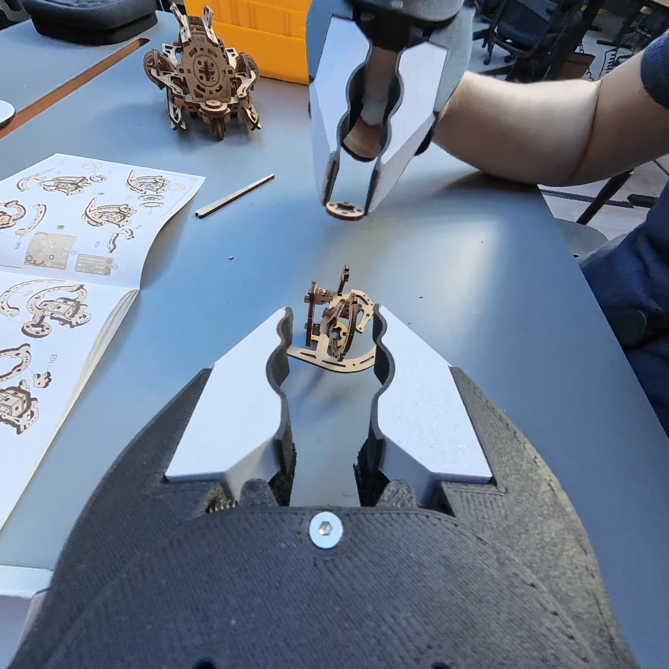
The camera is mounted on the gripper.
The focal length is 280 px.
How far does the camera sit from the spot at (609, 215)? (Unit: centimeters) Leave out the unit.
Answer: 169.0
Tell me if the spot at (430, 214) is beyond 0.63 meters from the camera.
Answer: Nope.
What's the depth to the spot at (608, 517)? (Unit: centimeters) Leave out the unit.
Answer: 16.1
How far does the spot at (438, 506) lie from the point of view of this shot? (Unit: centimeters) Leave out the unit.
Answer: 6.1
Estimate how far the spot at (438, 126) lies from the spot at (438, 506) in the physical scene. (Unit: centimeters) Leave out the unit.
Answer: 35.0
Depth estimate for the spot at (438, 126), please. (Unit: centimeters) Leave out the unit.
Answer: 28.9
